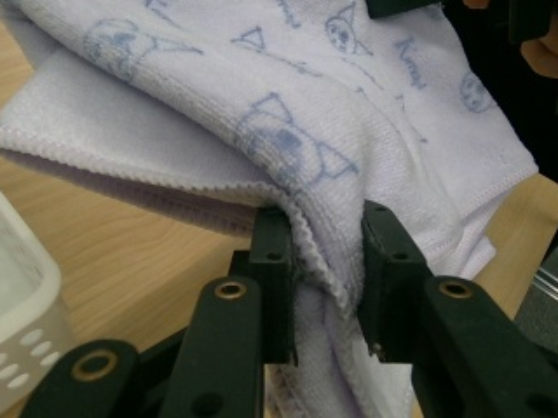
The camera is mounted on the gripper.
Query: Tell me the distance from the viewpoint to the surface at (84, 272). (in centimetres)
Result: around 25.2 centimetres
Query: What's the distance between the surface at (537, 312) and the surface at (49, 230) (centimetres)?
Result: around 118.2 centimetres
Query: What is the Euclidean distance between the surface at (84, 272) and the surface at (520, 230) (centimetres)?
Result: around 36.3 centimetres
